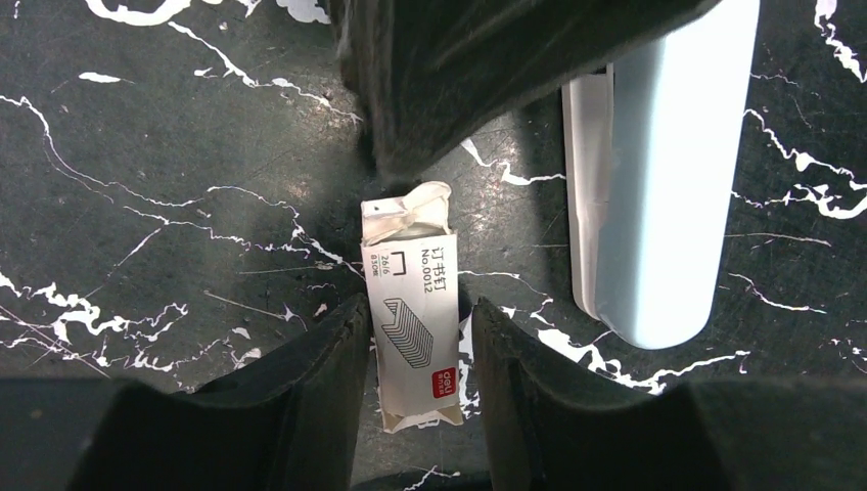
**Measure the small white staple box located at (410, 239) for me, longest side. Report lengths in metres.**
0.070 metres.

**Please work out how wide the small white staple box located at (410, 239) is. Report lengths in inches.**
1.0 inches.

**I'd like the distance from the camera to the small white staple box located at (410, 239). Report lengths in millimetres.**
127 millimetres.

